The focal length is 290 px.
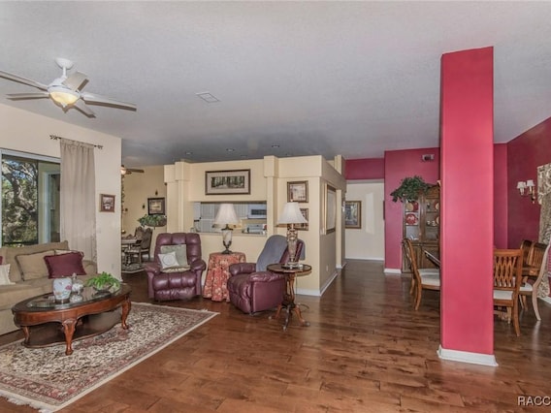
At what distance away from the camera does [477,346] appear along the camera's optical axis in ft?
8.80

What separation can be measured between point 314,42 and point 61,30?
2.13 metres

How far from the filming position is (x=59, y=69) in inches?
124

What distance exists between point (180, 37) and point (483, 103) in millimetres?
2794

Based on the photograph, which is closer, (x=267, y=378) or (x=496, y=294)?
(x=267, y=378)

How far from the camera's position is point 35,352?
117 inches

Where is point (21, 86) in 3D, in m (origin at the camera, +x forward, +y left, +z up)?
(3.64, 3.14, 1.49)

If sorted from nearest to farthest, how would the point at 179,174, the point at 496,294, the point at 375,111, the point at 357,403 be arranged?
1. the point at 357,403
2. the point at 496,294
3. the point at 375,111
4. the point at 179,174

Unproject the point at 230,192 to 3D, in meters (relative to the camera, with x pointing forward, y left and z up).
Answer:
(5.84, 0.90, 0.28)

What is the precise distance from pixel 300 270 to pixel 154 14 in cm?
301

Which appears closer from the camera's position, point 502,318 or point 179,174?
point 502,318

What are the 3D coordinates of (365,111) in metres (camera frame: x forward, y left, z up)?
(4.33, -1.35, 1.42)

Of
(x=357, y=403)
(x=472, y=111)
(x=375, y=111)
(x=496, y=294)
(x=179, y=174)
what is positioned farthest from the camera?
(x=179, y=174)

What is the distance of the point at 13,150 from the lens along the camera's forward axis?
4.38 m

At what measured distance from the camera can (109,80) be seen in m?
3.39

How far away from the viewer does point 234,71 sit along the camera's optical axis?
312 cm

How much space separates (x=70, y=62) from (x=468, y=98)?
12.7ft

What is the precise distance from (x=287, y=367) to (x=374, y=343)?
1.10 meters

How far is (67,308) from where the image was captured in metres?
2.90

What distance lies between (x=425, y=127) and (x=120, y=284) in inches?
212

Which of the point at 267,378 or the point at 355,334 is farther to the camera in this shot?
the point at 355,334

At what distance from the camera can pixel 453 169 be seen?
8.98ft

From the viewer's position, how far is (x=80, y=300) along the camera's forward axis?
10.1 feet
